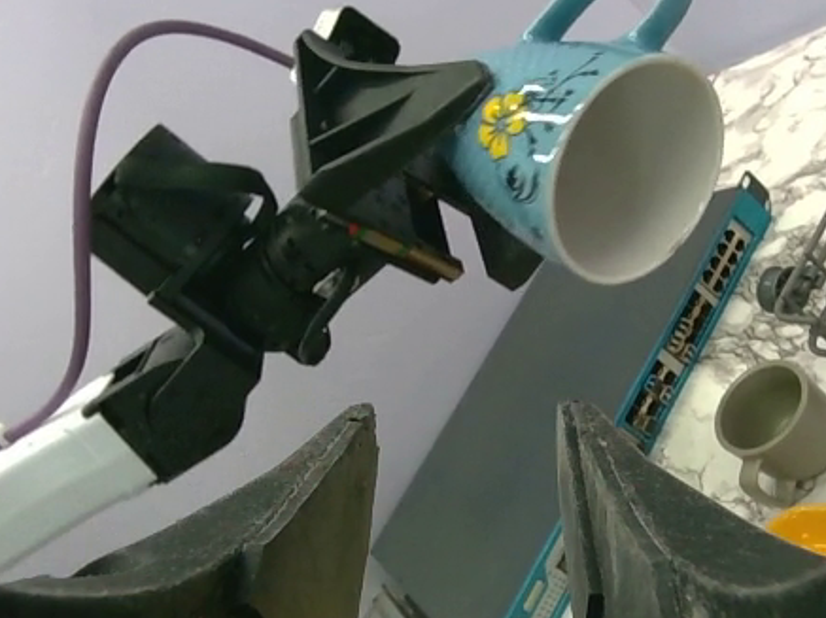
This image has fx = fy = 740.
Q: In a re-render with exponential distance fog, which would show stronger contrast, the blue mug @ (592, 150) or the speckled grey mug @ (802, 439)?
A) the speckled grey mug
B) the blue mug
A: B) the blue mug
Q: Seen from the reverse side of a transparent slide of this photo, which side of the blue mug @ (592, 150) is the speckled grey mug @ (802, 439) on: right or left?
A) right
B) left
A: B) left
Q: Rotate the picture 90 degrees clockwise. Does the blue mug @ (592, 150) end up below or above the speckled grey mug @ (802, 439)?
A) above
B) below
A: A) above
